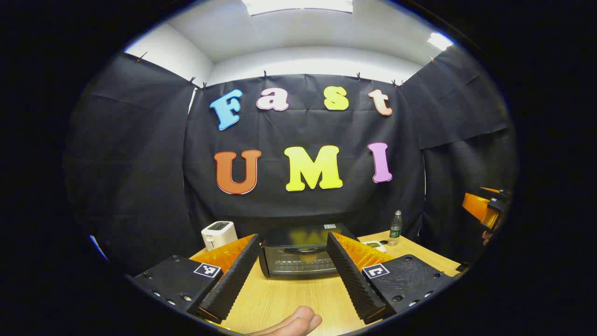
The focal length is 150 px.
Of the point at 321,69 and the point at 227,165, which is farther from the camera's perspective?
the point at 321,69

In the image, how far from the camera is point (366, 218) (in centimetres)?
81.6

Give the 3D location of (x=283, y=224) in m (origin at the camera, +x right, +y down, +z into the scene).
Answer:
(-0.075, 0.345, 0.787)

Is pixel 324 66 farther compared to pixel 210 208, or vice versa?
pixel 324 66

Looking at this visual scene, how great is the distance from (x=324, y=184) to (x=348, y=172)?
0.17 meters

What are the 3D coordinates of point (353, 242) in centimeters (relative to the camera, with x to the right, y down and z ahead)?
(5.2, 7.5, 11.6)

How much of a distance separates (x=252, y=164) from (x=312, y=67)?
117.2 cm

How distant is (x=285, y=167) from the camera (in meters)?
0.84

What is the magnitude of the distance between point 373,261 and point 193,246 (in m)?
1.07

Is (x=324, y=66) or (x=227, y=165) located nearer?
(x=227, y=165)

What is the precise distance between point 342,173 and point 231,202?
67.6 centimetres

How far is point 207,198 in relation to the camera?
0.78 m

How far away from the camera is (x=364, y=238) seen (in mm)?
689

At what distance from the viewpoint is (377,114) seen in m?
0.90

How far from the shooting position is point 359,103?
946 millimetres

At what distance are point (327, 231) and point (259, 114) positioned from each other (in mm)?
859

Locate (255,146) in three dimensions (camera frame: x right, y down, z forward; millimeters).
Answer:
(-250, -161, 868)

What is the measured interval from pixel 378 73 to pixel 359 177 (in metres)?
1.21

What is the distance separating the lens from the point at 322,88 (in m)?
0.97

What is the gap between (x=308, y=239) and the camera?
1.477 feet

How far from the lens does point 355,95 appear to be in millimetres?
965
